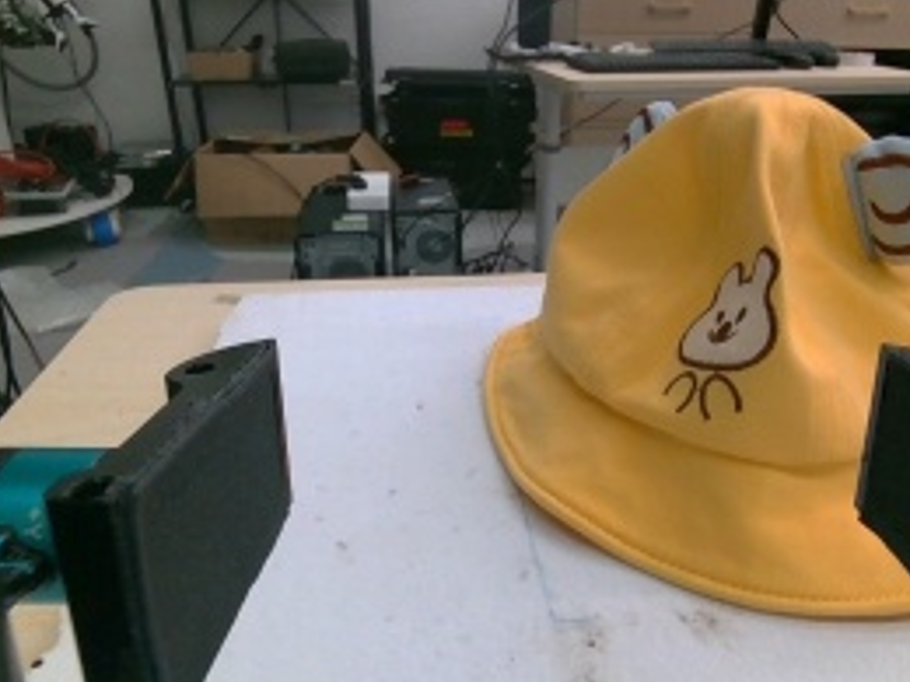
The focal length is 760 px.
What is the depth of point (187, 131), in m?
2.945
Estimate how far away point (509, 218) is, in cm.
281.0
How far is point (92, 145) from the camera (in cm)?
273.4
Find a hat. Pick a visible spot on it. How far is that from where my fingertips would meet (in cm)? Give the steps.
Where the fingertips would meet: pixel (565, 400), depth: about 11.4 cm
Hat: pixel (677, 389), depth: about 23.8 cm
Ahead = object depth - fingertip depth = 23.8 - 11.4 = 12.4 cm
Right of the fingertips: about 4.6 cm
Down from the fingertips: about 0.5 cm
Distance = sqrt(ahead^2 + right^2 + down^2) = sqrt(12.4^2 + 4.6^2 + 0.5^2) = 13.2 cm
